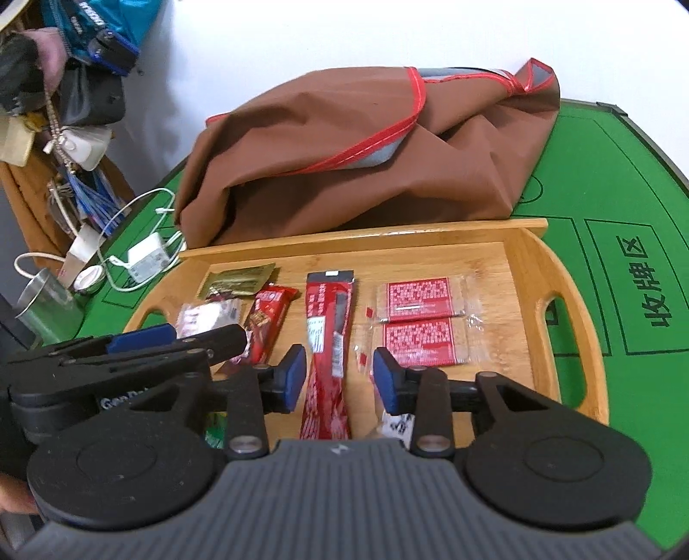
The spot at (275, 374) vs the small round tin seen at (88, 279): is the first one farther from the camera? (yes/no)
No
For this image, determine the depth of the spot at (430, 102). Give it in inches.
11.3in
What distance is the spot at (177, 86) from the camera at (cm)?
69.7cm
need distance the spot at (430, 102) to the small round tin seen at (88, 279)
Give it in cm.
52.2cm
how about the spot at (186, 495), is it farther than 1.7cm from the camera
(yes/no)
Yes
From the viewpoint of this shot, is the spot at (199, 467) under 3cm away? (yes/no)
No
